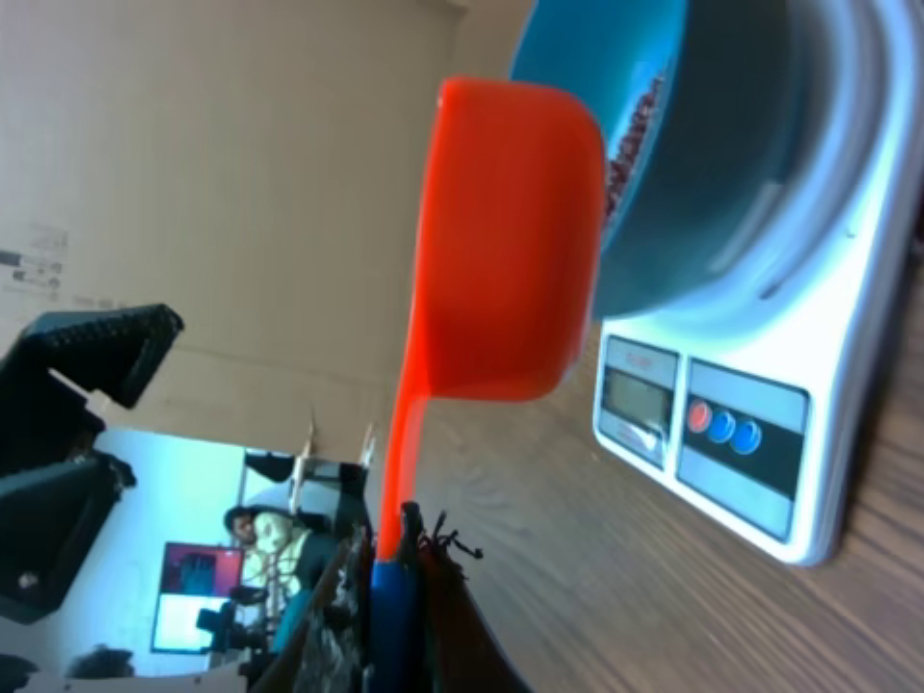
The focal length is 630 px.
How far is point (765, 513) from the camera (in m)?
0.226
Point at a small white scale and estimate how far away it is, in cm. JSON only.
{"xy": [734, 376], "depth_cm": 24.5}
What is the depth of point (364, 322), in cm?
107.8
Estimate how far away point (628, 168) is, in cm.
30.1
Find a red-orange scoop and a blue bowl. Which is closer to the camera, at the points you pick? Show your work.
Red-orange scoop: at (513, 212), depth ≈ 9.8 cm
Blue bowl: at (597, 47), depth ≈ 29.9 cm
Compare the depths: 9.8 < 29.9
Closer to the camera: red-orange scoop
